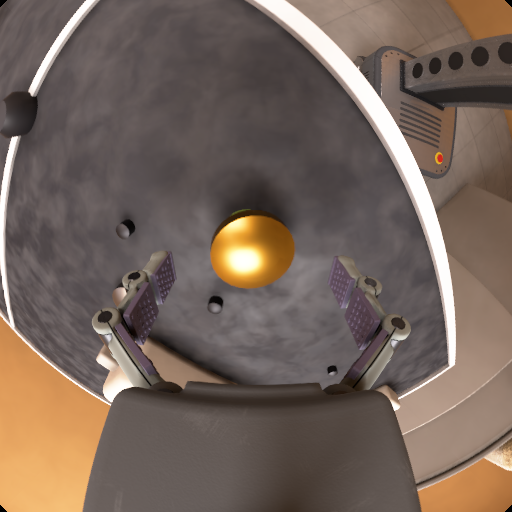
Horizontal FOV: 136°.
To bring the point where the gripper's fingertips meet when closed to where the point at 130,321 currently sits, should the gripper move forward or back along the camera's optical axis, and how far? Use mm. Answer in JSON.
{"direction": "back", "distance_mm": 57}

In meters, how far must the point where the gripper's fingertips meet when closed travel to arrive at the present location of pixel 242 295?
0.09

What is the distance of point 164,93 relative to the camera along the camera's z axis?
12.5 cm

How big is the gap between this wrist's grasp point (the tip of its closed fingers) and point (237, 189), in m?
0.07

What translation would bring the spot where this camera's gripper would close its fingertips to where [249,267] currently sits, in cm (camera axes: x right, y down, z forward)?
(-0.3, 0.1, 1.3)

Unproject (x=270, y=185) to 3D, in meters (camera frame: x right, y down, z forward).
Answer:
(0.012, -0.056, 0.165)

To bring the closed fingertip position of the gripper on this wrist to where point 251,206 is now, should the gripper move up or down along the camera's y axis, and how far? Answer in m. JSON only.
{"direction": "up", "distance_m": 0.048}

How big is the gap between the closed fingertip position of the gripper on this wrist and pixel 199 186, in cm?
8.2

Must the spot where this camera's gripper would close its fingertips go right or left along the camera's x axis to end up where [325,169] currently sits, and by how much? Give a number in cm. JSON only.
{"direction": "right", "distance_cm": 5.8}

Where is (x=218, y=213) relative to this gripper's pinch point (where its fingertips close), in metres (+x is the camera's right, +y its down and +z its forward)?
(-0.030, -0.043, 0.038)

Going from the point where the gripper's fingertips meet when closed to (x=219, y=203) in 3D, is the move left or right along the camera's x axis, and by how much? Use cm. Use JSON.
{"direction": "left", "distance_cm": 2.8}

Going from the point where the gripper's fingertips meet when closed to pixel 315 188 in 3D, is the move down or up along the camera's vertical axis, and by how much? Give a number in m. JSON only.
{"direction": "up", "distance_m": 0.062}

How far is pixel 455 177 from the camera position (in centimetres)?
78.6

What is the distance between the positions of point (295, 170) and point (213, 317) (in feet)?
0.59

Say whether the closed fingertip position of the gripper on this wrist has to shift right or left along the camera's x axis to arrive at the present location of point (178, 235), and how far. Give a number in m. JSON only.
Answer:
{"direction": "left", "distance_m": 0.069}

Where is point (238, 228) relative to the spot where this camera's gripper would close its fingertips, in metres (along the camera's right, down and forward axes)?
(-0.010, -0.026, 0.002)

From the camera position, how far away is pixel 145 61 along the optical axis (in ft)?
0.35

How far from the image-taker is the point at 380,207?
0.558 ft

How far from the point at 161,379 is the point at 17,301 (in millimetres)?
564
